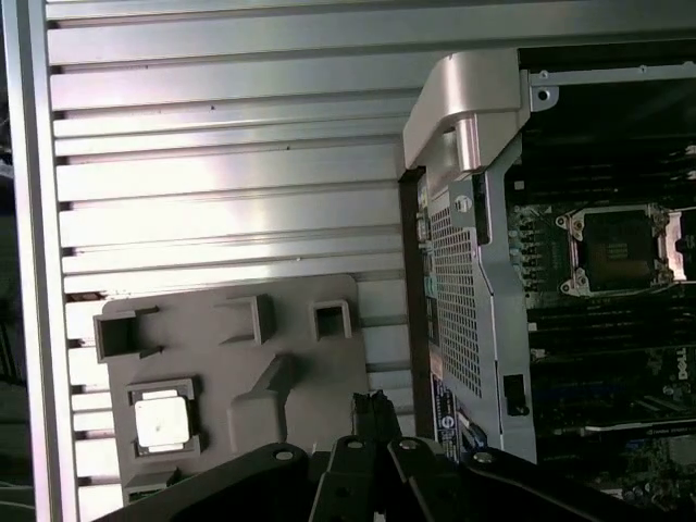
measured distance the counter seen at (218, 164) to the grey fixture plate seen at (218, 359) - 17 cm
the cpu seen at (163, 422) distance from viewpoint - 35 cm
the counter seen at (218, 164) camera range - 37 cm
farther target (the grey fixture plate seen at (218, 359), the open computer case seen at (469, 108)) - the grey fixture plate
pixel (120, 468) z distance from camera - 36 cm
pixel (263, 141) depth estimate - 38 cm
